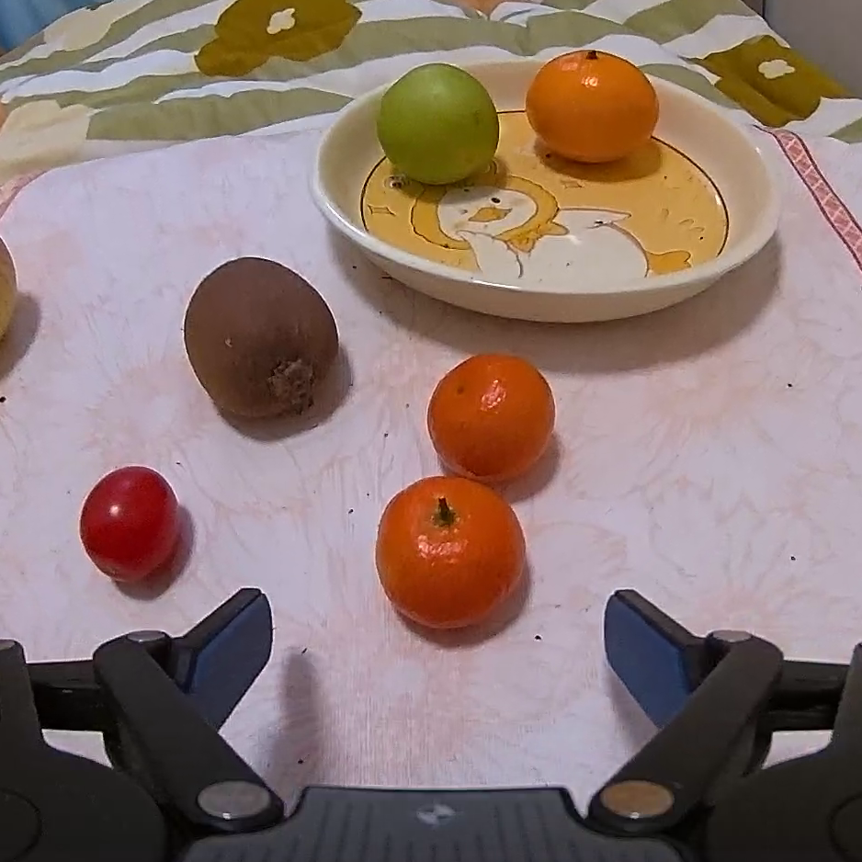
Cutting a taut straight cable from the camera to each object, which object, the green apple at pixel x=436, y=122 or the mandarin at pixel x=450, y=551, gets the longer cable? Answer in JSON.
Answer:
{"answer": "the green apple"}
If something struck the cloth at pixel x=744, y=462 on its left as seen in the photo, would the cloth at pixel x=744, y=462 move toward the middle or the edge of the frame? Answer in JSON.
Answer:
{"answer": "the edge"}
